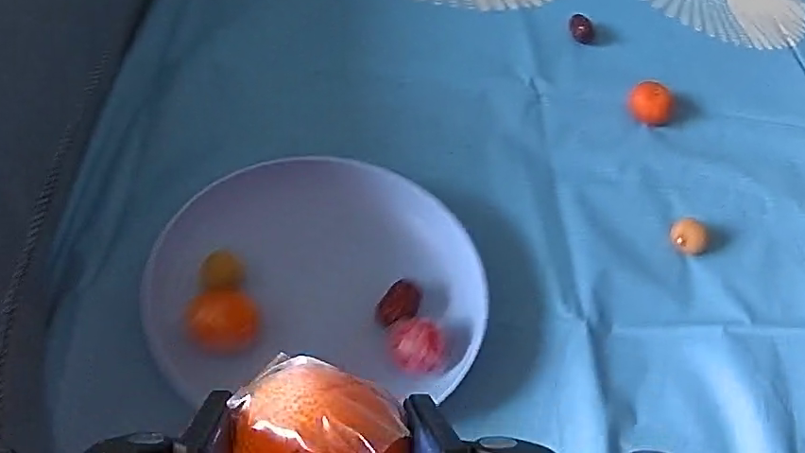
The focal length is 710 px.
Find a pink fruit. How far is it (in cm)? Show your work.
Pixel: (416, 343)
Edge pixels: (411, 318), (422, 373)
Apparent size = sqrt((422 - 411)**2 + (373 - 318)**2) = 56 px
Real size ~ 3.1 cm
Distance from the camera = focal length * real size / apparent size = 710 * 3.1 / 56 = 39.3 cm
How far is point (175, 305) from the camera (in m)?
0.397
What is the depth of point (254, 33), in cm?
58.0
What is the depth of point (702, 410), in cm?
38.1
